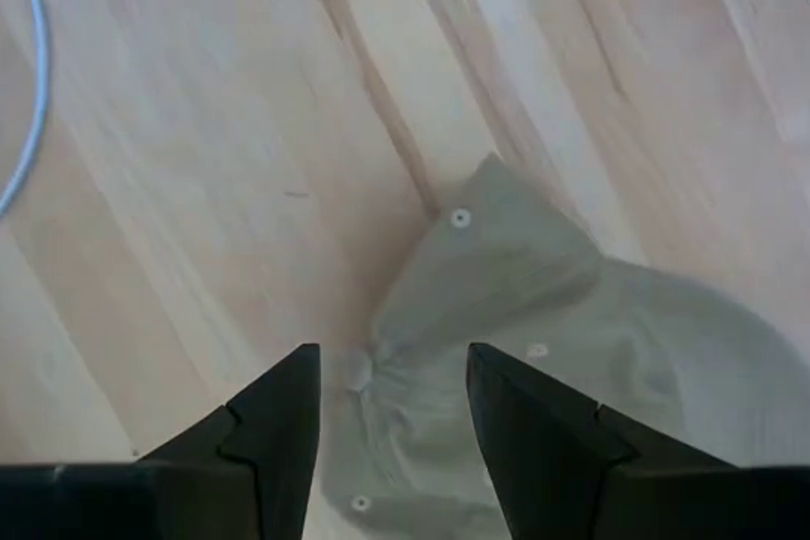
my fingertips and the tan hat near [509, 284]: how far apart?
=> 103 millimetres
